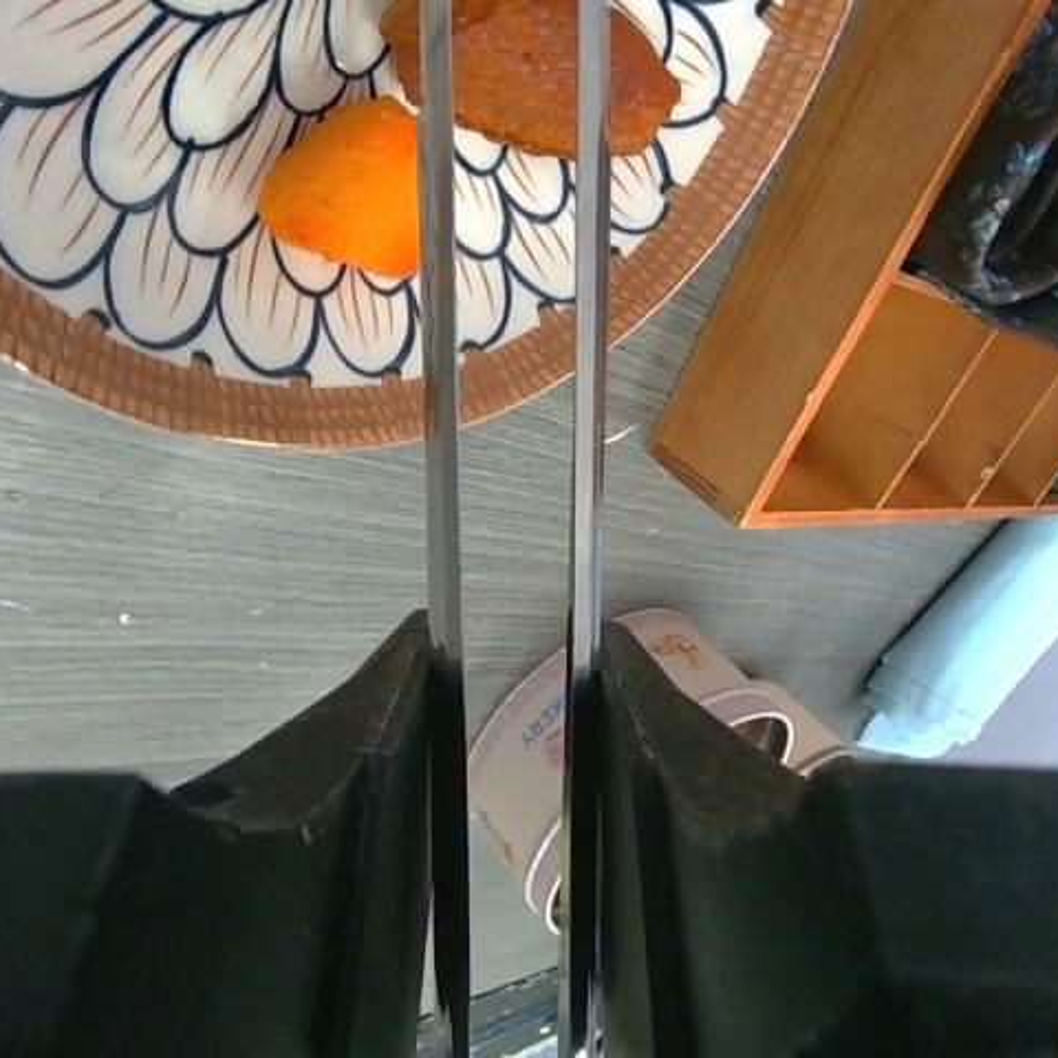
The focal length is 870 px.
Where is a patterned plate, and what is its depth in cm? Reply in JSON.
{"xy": [82, 375], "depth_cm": 14.5}
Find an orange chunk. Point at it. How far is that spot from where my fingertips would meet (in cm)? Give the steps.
Where the fingertips would meet: pixel (511, 631), depth: about 14.9 cm
Orange chunk: pixel (347, 199), depth: about 16.3 cm
Forward = object depth - fingertip depth = 16.3 - 14.9 = 1.4 cm
Right of the fingertips: about -3.1 cm
Down from the fingertips: about -8.0 cm
Distance = sqrt(forward^2 + right^2 + down^2) = sqrt(1.4^2 + (-3.1)^2 + (-8.0)^2) = 8.7 cm
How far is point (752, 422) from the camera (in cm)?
27.5
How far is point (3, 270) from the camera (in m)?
0.135
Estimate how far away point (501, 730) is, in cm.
35.4
